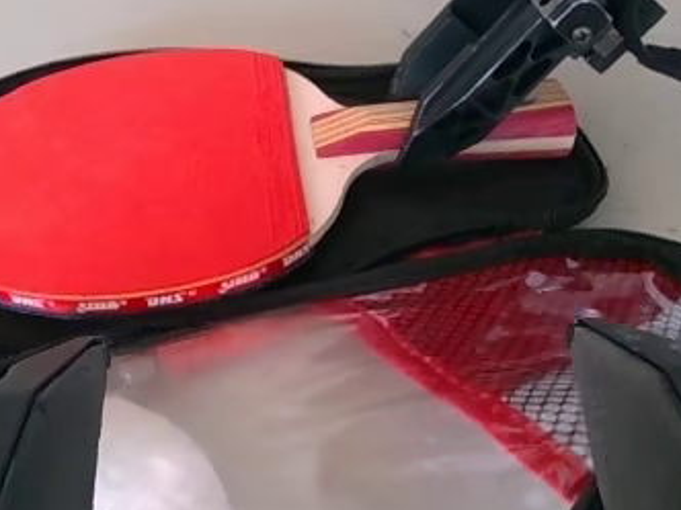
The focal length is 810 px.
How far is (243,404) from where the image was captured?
0.26m

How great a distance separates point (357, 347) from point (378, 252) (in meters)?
0.04

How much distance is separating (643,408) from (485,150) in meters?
0.24

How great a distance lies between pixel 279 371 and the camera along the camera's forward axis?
0.27 metres

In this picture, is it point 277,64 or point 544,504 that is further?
point 277,64

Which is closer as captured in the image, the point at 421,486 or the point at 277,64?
the point at 421,486

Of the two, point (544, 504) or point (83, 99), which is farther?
point (83, 99)

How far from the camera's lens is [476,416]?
0.838ft

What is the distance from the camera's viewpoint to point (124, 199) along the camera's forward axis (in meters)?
0.31

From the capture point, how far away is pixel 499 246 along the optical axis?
0.962 feet

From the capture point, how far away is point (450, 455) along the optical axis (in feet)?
0.82

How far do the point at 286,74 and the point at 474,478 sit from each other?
0.20 meters

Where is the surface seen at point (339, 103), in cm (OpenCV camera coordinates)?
(-0.1, -6.7, 36.8)

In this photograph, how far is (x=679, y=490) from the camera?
8.8 cm

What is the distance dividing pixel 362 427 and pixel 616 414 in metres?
0.16

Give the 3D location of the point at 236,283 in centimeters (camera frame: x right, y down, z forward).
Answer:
(-3.7, 1.1, 28.7)

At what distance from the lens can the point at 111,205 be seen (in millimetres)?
310

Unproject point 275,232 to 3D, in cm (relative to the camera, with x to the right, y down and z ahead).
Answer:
(-2.4, -0.8, 30.1)

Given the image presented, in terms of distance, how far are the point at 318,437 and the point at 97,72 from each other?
20.9 centimetres

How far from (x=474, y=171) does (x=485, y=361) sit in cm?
10.0

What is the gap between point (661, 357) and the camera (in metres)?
0.10
